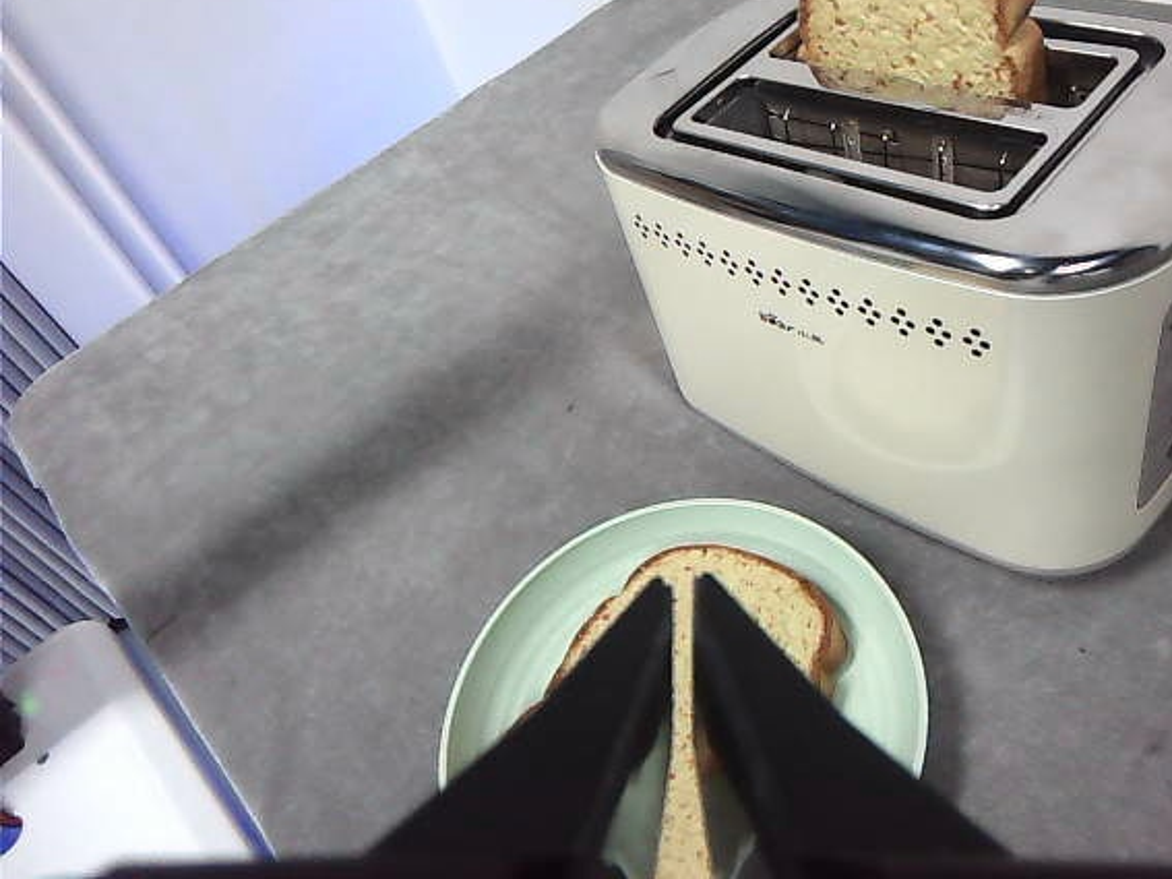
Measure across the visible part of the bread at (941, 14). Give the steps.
Actual size ~ 9.7 cm
Edge pixels: (798, 14), (1026, 14)
Size in the image = 1026 - 798 = 228 px
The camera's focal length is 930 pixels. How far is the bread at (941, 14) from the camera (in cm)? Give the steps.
Distance = focal length * actual size / size in the image = 930 * 9.7 / 228 = 39.6 cm
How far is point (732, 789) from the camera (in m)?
0.088
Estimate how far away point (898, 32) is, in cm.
37.5
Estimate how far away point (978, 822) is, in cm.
34.2
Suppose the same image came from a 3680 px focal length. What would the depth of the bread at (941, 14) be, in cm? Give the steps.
Distance = focal length * actual size / size in the image = 3680 * 9.7 / 228 = 156.6 cm
